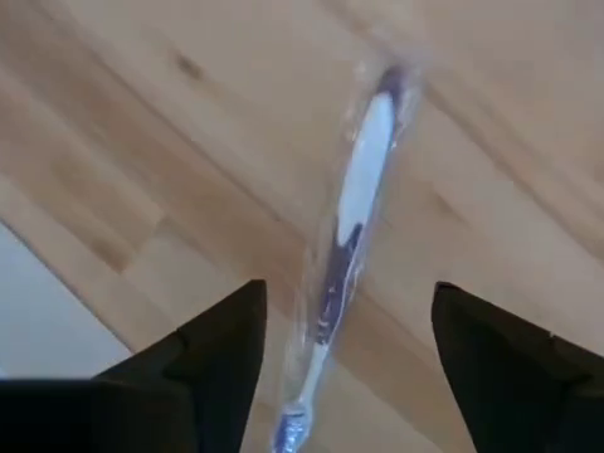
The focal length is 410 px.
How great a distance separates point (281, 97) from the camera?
167 millimetres

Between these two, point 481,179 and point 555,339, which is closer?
point 555,339

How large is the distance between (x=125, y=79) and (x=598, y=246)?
20.7cm

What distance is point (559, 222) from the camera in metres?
0.16

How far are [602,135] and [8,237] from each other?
27.1 centimetres

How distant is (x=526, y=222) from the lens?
0.527 feet

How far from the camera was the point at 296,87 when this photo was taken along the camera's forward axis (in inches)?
6.49

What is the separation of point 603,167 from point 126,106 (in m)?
0.20

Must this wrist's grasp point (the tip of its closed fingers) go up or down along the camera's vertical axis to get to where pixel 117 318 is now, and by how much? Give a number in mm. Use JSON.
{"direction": "down", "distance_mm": 29}

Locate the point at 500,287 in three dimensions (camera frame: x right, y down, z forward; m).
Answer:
(0.084, 0.026, 0.169)

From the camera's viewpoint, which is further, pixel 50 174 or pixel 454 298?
pixel 50 174

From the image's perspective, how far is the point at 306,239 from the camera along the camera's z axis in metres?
0.18

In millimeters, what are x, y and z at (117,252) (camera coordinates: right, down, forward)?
(-90, 13, 201)

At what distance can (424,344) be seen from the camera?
0.599ft

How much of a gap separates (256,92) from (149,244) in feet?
0.29

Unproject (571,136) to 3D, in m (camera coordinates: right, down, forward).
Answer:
(0.101, -0.034, 0.150)

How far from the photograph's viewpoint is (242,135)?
0.17m

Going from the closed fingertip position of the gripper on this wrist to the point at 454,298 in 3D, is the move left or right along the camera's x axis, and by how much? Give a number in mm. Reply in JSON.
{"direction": "right", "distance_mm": 21}

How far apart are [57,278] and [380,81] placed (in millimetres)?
185

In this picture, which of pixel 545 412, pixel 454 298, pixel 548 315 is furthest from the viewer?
pixel 548 315

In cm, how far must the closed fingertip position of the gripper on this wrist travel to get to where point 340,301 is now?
7.4

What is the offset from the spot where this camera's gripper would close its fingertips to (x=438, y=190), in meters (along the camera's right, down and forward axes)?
(0.042, -0.034, 0.056)

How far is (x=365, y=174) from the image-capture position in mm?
163

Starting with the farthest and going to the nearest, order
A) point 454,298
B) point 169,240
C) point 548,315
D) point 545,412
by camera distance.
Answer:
point 169,240 → point 548,315 → point 454,298 → point 545,412

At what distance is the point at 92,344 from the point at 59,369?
0.03m

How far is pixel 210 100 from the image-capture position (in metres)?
0.17

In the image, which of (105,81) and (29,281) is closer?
(105,81)
